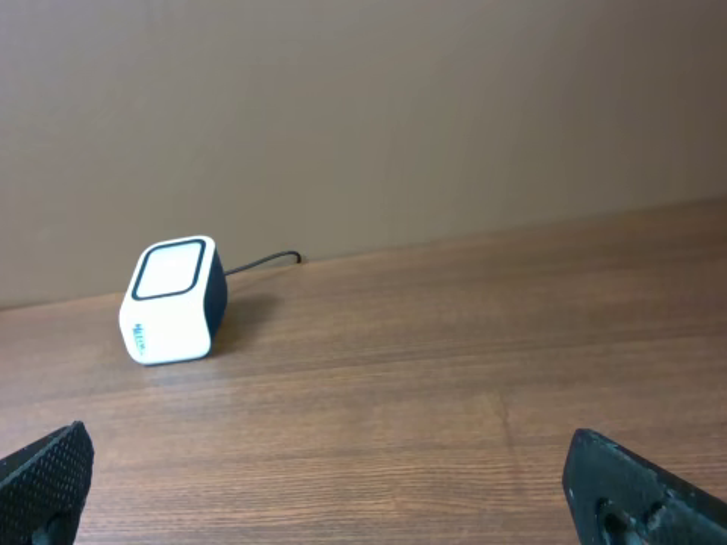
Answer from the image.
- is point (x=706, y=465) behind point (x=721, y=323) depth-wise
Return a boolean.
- False
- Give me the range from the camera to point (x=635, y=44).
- Estimated at 52.1 cm.
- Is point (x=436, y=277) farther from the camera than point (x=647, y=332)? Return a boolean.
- True
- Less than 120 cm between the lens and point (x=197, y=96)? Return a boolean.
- True
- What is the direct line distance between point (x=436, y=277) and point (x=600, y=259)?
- That's roughly 16.4 cm.
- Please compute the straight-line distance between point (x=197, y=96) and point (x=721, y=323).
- Somewhere around 54.5 cm.
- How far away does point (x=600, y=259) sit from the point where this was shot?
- 51.6 cm, roughly.
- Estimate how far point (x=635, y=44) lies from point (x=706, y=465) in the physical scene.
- Around 42.3 cm, point to point.
